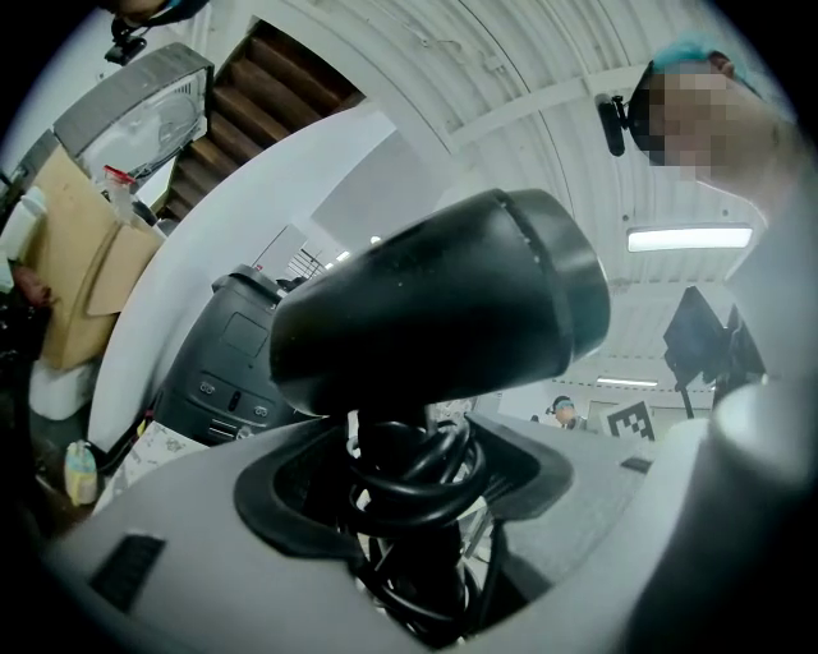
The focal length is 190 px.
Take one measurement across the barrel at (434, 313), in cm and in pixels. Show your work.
True size ≈ 7.7 cm
Edges: (412, 225), (456, 399)
Size in pixels = sqrt((456 - 412)^2 + (399 - 225)^2) = 179 px
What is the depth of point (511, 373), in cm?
7.0
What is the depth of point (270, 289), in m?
0.62
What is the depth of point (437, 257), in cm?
6.8
